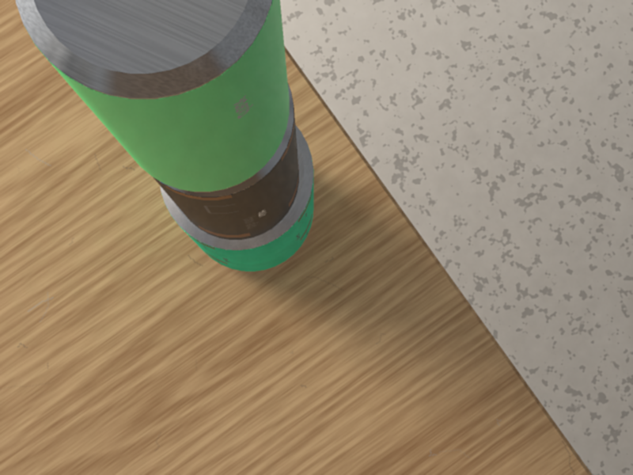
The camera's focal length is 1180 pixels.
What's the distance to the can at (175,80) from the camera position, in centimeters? 23.2 centimetres.
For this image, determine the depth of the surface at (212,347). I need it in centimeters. 61.3 centimetres.
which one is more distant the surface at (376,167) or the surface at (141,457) The surface at (376,167).
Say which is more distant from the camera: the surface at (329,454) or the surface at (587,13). The surface at (587,13).
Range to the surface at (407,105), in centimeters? 130.5 centimetres.
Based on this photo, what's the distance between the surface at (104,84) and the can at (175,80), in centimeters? 1.4 centimetres.
